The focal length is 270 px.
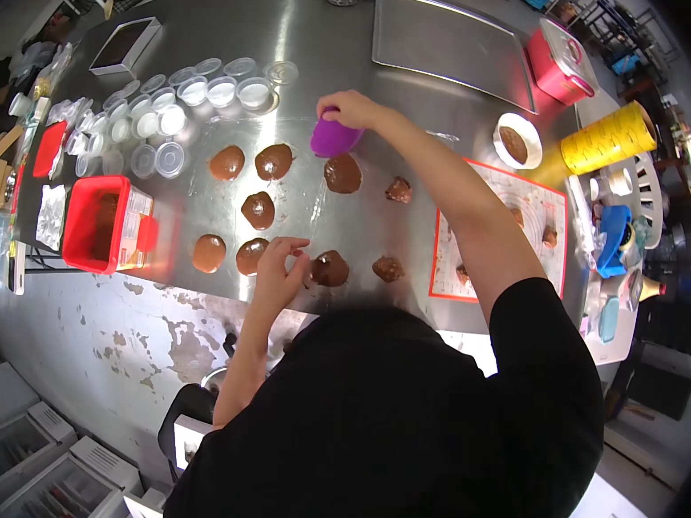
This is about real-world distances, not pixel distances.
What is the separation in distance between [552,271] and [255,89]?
2.630ft

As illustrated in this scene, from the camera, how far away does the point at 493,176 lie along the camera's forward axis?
0.536 metres

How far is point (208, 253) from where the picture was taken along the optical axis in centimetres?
48.3

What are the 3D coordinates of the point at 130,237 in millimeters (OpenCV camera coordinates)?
(-420, -45, 415)

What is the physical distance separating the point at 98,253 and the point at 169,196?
21.9 cm

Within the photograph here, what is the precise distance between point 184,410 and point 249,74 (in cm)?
97.7

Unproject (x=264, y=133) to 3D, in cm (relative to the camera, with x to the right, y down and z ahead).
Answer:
(-16.4, -26.2, 50.9)

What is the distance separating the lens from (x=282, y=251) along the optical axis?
0.370 metres

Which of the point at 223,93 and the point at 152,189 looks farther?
the point at 152,189

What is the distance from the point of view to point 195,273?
0.487m

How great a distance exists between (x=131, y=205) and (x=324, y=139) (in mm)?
398

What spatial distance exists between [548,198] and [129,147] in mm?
1121

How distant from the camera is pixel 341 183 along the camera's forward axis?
509 mm

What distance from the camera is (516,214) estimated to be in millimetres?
507

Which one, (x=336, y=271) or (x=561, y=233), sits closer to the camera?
(x=336, y=271)

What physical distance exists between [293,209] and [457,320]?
401 millimetres

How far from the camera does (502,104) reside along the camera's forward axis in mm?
549

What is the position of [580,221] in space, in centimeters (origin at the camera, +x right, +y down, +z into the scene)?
(66.3, -10.8, 54.7)

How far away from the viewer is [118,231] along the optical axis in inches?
14.29

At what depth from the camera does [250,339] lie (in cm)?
34.4
